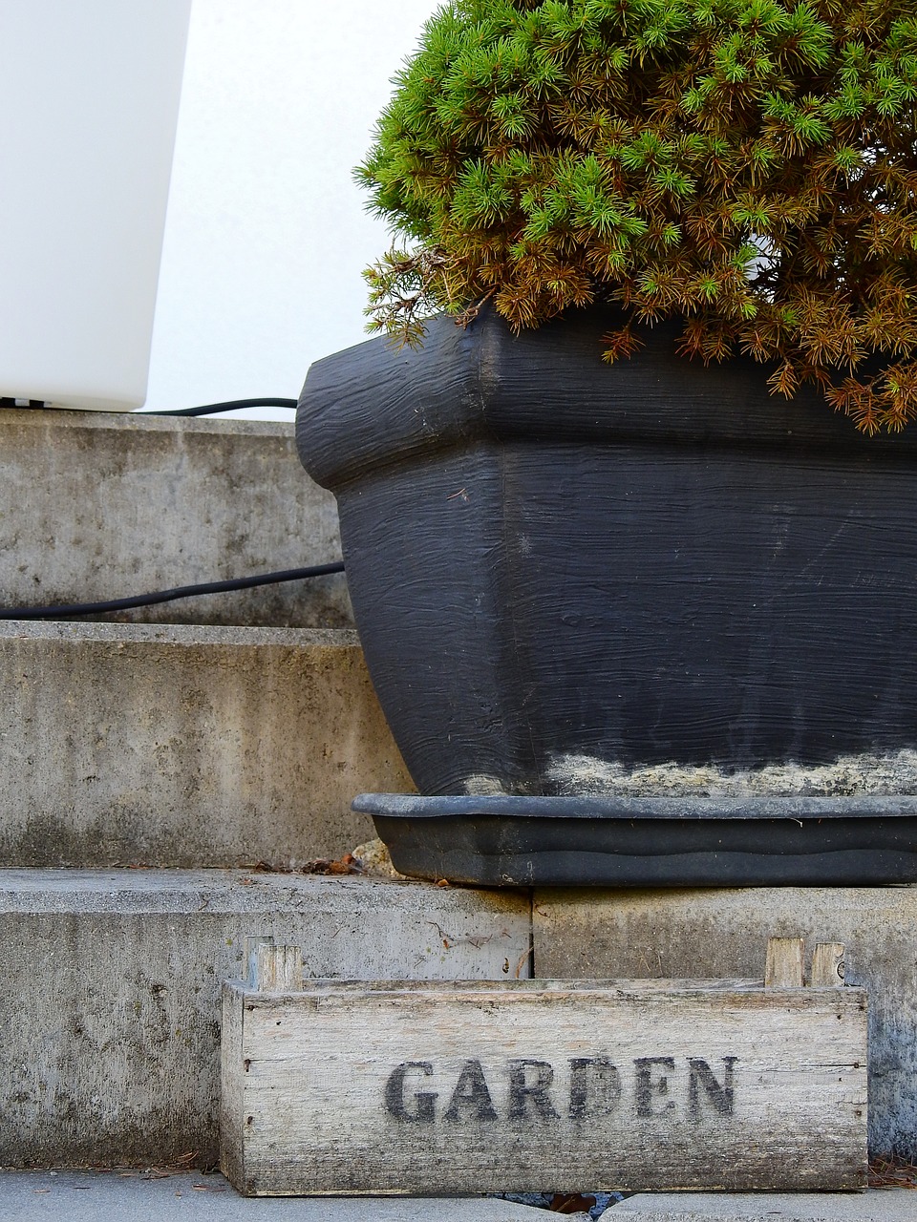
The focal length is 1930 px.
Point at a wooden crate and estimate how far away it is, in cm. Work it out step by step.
Position in the image: (544, 1082)
Edge pixels: (226, 1086), (863, 1082)
Apparent span = sqrt((863 - 226)**2 + (1086 - 1082)**2) = 637 px
True span ~ 39.5 cm
Distance from the camera = focal length * true span / apparent span = 1930 * 39.5 / 637 = 119.7 cm
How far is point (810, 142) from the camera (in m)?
1.237
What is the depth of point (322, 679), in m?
1.614
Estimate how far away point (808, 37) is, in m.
1.216
